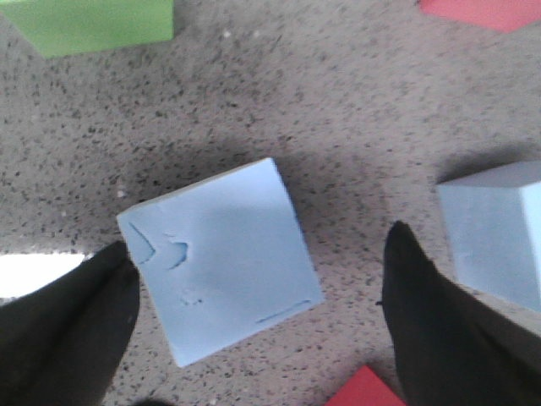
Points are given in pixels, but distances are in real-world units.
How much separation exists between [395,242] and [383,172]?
0.13 meters

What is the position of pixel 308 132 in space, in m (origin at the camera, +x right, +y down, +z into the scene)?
(0.020, -0.028, 0.223)

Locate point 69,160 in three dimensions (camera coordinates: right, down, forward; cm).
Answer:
(-9.5, -1.1, 19.6)

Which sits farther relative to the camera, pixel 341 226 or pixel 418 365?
pixel 341 226

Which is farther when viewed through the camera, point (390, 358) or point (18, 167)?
point (390, 358)

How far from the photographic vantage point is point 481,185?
0.21 m

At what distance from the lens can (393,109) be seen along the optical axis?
0.23m

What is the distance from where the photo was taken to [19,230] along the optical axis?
0.19 m

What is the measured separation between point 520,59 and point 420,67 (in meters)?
0.07

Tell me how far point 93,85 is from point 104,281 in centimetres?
13.8

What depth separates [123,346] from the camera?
98 millimetres

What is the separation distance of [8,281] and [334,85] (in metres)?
0.19

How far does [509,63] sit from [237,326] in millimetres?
223

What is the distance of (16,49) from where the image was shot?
0.626ft

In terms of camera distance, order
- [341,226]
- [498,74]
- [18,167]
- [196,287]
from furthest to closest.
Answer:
[498,74], [341,226], [18,167], [196,287]

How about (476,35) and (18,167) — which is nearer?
(18,167)

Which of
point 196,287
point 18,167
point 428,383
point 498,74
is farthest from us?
point 498,74

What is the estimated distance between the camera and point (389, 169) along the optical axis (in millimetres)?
233

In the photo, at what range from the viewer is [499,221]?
199mm

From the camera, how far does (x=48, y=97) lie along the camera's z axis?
19.4 centimetres

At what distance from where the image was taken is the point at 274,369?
0.719 ft

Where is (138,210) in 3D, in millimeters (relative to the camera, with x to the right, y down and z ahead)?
(-47, 9, 147)

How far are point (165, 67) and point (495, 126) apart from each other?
0.632 ft
